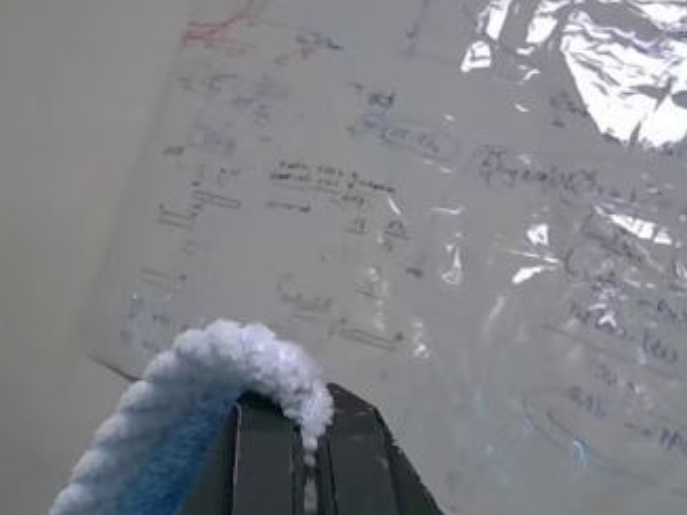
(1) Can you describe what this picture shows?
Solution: A dark gripper and a fuzzy white and blue item are in front of a pale, shiny surface covered in handwritten notes and sketches.
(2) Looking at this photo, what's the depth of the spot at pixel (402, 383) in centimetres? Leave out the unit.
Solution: 115.9
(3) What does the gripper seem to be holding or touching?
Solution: A fuzzy white and blue item
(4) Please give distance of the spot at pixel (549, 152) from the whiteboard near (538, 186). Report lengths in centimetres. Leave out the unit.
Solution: 4.8
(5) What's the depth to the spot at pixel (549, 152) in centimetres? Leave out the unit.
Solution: 118.4
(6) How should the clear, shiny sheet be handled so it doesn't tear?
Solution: Gently, without pulling hard
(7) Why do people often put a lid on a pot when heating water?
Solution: A lid keeps the heat in, so the water boils sooner.
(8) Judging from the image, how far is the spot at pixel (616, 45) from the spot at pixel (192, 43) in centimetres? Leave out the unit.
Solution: 63.6
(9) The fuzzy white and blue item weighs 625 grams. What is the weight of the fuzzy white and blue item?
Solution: It weighs 625 grams.
